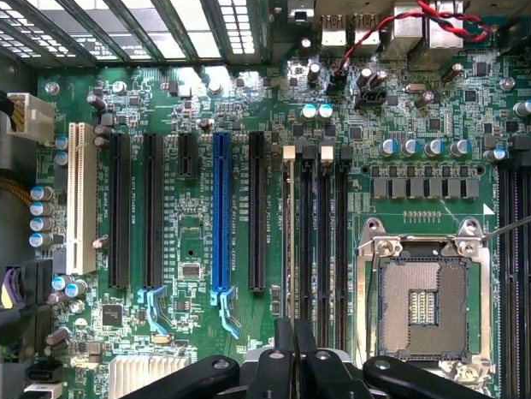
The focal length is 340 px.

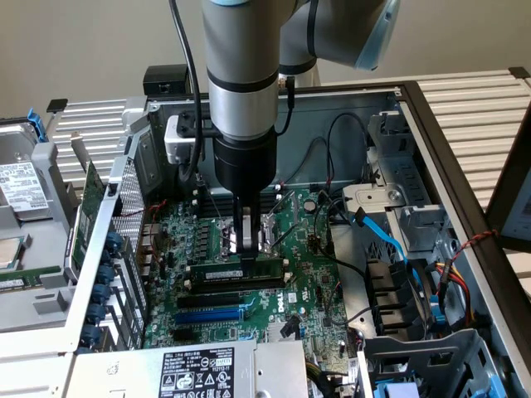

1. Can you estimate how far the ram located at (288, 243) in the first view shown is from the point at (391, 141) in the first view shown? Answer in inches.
3.2 inches
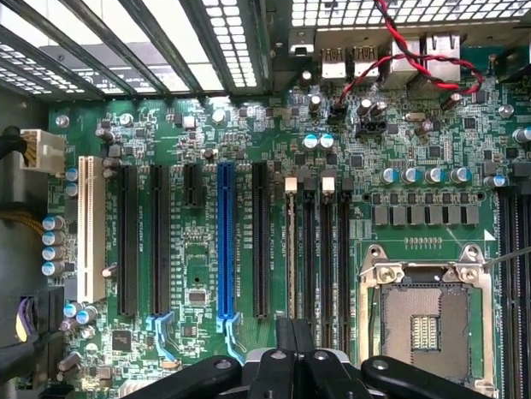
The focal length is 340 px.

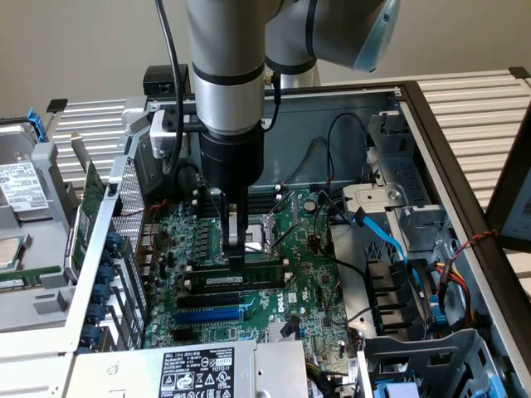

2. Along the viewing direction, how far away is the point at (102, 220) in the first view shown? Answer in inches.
7.9 inches
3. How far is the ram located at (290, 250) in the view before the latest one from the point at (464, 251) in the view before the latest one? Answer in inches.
4.0 inches
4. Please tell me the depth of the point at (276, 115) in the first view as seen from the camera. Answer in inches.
7.9 inches
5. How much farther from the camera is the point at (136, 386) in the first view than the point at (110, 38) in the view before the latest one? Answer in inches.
2.0 inches
